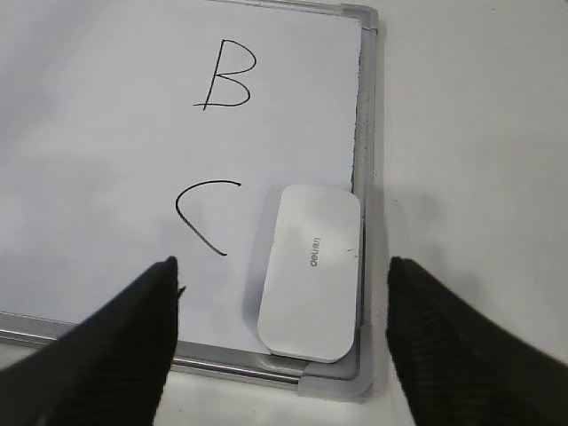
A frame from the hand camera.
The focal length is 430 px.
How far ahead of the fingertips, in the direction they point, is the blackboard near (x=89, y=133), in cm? 28.9 cm.
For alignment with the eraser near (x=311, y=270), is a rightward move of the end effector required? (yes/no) Yes.
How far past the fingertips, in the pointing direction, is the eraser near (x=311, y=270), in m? 0.143 m.
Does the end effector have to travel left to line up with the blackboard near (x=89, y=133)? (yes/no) Yes.
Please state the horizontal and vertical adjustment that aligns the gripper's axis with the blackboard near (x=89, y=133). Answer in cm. Left 16.8 cm, down 3.9 cm.
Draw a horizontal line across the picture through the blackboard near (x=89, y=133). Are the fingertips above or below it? Below.
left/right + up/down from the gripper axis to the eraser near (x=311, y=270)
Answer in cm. Right 2.2 cm, down 9.1 cm.
